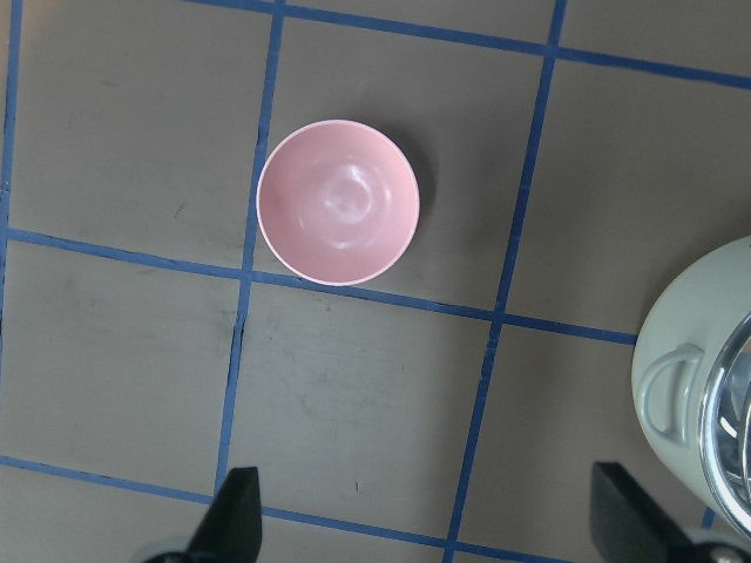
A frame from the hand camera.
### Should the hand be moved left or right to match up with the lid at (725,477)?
right

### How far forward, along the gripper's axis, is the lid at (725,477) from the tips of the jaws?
about 21.3 centimeters

